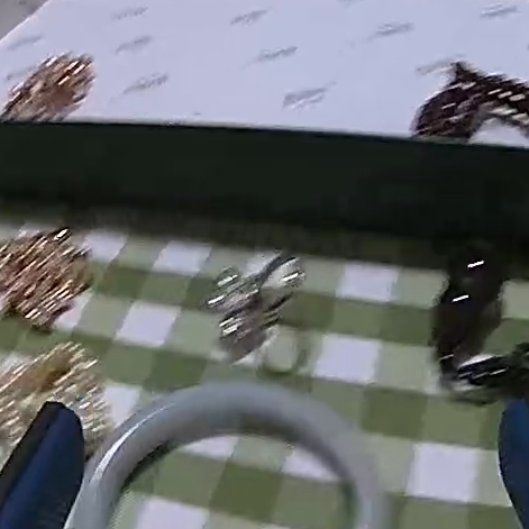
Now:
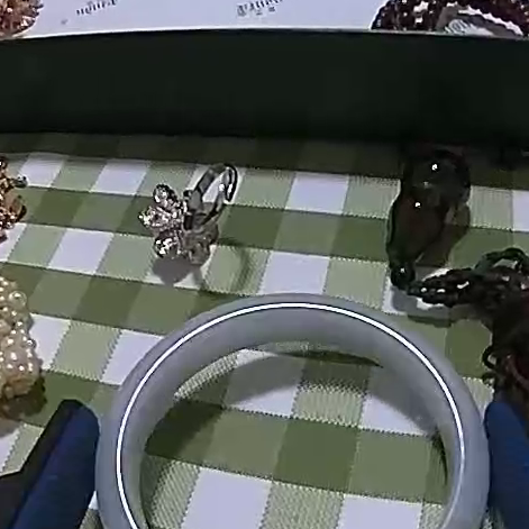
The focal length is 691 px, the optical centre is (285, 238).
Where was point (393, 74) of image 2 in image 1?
[433, 176]
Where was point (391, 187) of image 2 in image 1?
[434, 279]
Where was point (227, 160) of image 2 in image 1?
[284, 247]
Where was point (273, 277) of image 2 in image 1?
[328, 359]
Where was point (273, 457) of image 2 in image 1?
[331, 518]
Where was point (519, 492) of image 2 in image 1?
on the gripper
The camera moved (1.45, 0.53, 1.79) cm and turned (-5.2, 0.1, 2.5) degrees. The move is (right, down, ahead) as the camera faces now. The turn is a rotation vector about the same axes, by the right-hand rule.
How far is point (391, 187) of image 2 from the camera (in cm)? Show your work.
Same point in image 1: (434, 279)
Lens distortion: small
With the camera's turn undone = (434, 279) rotated by (5.2, -0.1, -2.5) degrees = (433, 210)
Parallax in x = 433 - 391 = 42 px
Pixels from centre = 433 - 285 = 148 px
Depth = (focal length × move right - pixels from centre × move ahead) / parallax = (691 × 1.45 - 148 × 1.79) / 42 = (1001.95 - 264.92) / 42 = 737.03 / 42 = 17.5 cm
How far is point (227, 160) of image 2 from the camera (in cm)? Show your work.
Same point in image 1: (284, 247)
Lens distortion: small
With the camera's turn undone = (284, 247) rotated by (5.2, -0.1, -2.5) degrees = (282, 184)
Parallax in x = 282 - 227 = 55 px
Pixels from centre = 282 - 285 = -3 px
Depth = (focal length × move right - pixels from centre × move ahead) / parallax = (691 × 1.45 - (-3) × 1.79) / 55 = (1001.95 - (-5.37)) / 55 = 1007.32 / 55 = 18.3 cm
